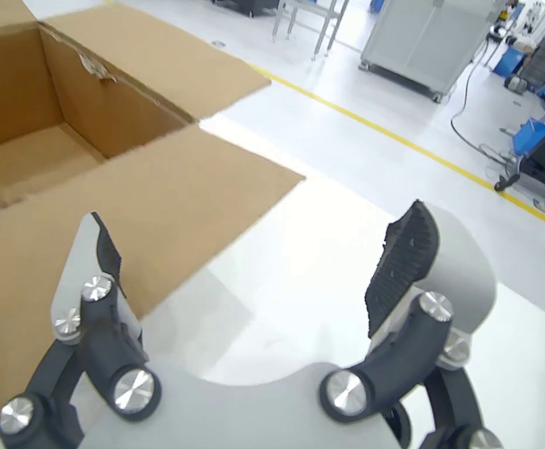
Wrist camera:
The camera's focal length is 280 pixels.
For this image, determine the depth of the point at (508, 92). No need to be exact. -> About 400 cm.
The point at (148, 212) or the point at (45, 271), farther from camera? -> The point at (148, 212).
I need to know: is the table at (309, 275) nearer the camera than the point at (394, 13) is? -> Yes.
